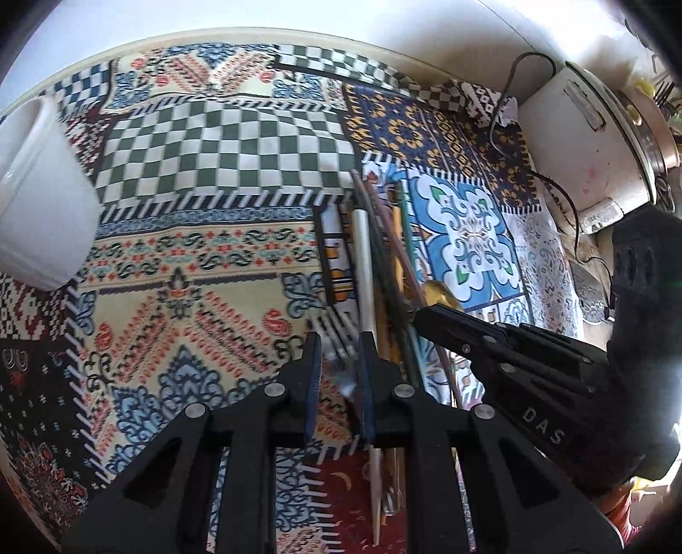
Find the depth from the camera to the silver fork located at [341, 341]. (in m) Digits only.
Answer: 0.152
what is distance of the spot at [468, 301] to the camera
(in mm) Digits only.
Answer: 194
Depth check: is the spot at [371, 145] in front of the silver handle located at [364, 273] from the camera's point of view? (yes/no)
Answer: no
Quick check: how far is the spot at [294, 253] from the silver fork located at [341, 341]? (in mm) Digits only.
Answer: 60
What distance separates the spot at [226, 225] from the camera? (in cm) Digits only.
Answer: 14.6
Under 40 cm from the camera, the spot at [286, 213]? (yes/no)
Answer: yes
